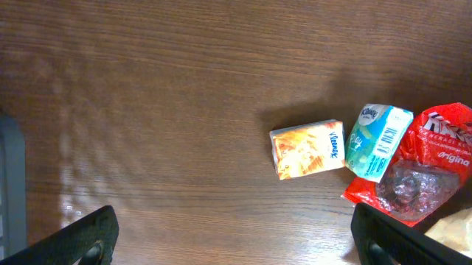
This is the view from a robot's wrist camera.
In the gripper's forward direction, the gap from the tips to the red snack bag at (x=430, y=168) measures 5.6 in.
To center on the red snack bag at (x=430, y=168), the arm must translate right.
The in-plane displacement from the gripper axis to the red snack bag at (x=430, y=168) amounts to 8.2 in right and 2.9 in down.
